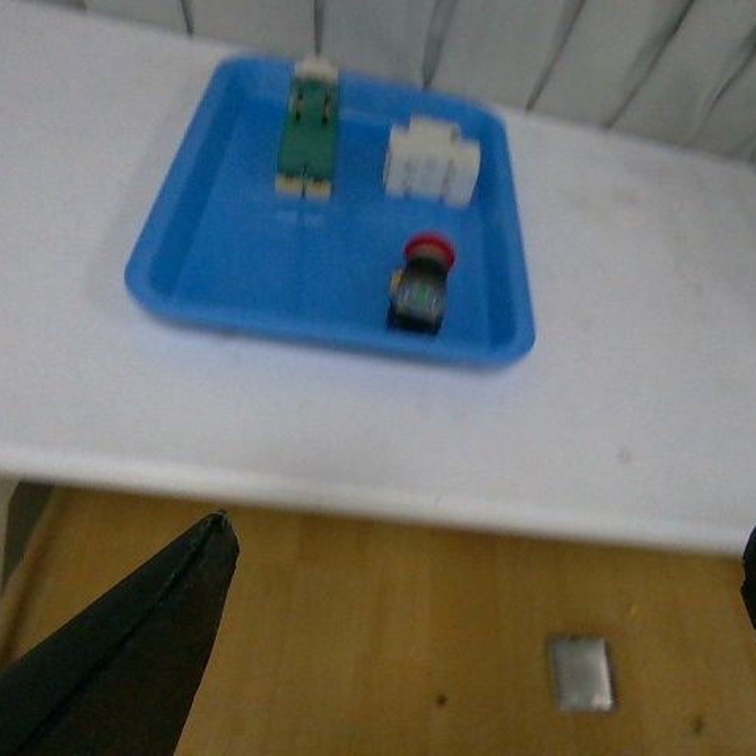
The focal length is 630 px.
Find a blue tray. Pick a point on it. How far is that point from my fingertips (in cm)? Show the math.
Where the fingertips would meet: at (476, 519), depth ≈ 10.2 cm
Blue tray: at (235, 255), depth ≈ 45.4 cm
Ahead = object depth − fingertip depth = 45.4 − 10.2 = 35.2 cm
Right of the fingertips ≈ -14.3 cm
Down from the fingertips ≈ -11.6 cm
Distance = √(ahead² + right² + down²) = √(35.2² + (-14.3)² + (-11.6)²) = 39.7 cm
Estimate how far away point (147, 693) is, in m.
0.076
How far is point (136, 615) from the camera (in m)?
0.074
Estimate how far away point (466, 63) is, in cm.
61.9
